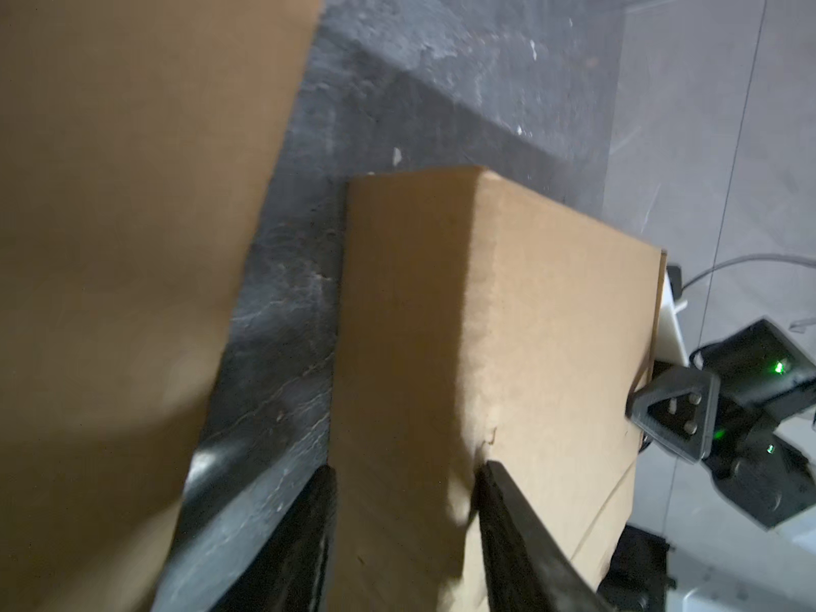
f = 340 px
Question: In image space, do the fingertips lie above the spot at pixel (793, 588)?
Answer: Yes.

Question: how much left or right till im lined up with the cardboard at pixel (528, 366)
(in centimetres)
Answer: Maybe 4.0 centimetres right.

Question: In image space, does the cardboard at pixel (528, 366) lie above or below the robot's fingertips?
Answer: The cardboard at pixel (528, 366) appears above the robot's fingertips in the picture.

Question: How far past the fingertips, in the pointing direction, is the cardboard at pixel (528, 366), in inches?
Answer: 1.0 inches along the approach axis.

